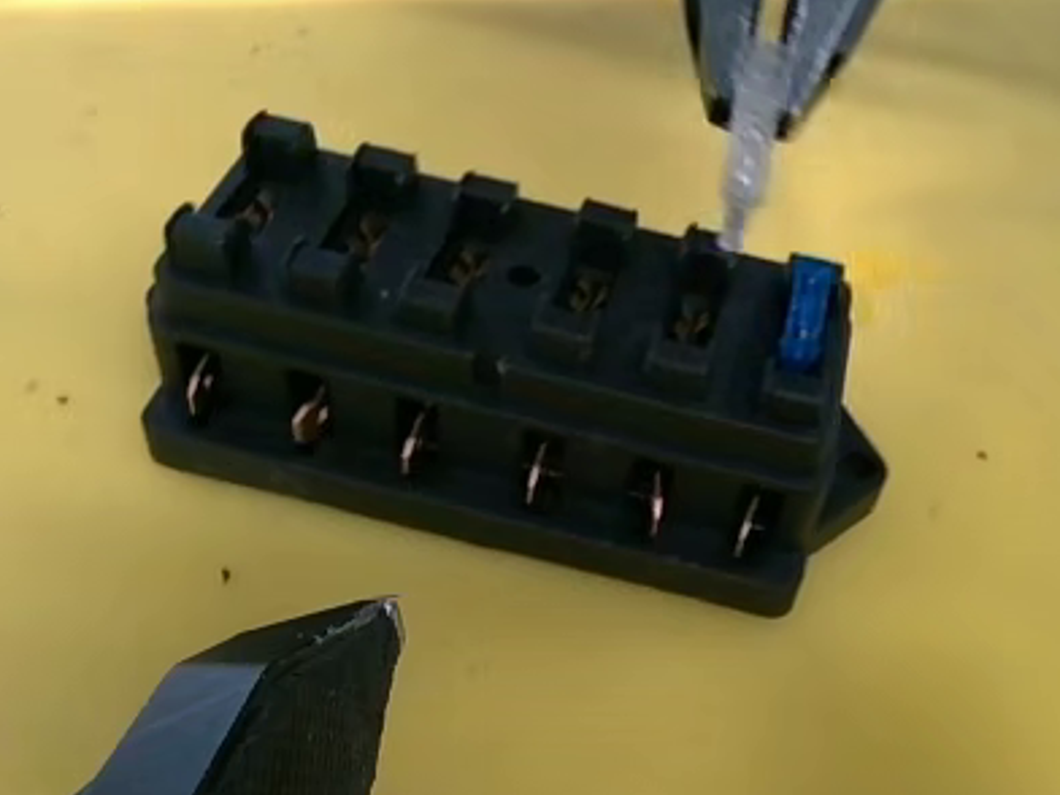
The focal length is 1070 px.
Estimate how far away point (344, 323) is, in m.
0.139
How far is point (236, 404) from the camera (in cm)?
15.2
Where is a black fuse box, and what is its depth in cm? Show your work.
Pixel: (474, 363)
Endpoints: (154, 274), (878, 455)
Apparent size = sqrt((878 - 154)^2 + (455 - 274)^2) = 746 px
Actual size ≈ 10.4 cm
Depth = focal length * actual size / apparent size = 1070 * 10.4 / 746 = 14.9 cm
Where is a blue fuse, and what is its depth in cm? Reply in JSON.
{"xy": [815, 277], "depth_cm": 14.2}
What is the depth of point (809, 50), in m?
0.114
